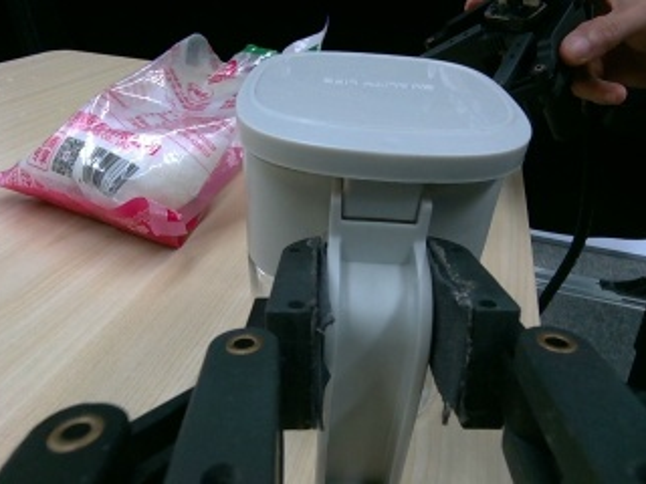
[request] Give me the range from the camera to point [49, 97].
[reply] About 438 millimeters.
[request] Less than 490 millimeters between the lens and point [71, 305]?
[reply] Yes.
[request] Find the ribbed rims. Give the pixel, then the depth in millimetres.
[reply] This photo doesn't show any ribbed rims.
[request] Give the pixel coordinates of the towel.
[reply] I'd need a view that shows the towel, and this one doesn't.
[request] Does the photo show a handle?
[reply] Yes.
